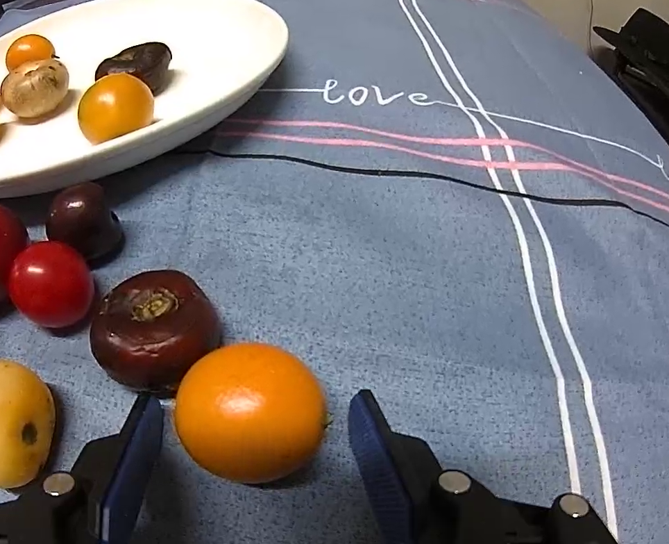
greater camera distance (the surface at (x=274, y=385), the surface at (x=429, y=351)): the surface at (x=429, y=351)
distance camera to the surface at (x=336, y=299): 15 cm
the surface at (x=591, y=344) range from camera: 15 cm
the surface at (x=116, y=125) camera distance: 16 cm
the surface at (x=443, y=387) distance to camera: 13 cm
Euclidean the surface at (x=591, y=344)–the surface at (x=443, y=387): 7 cm
Euclidean distance the surface at (x=336, y=299) to the surface at (x=116, y=125): 12 cm
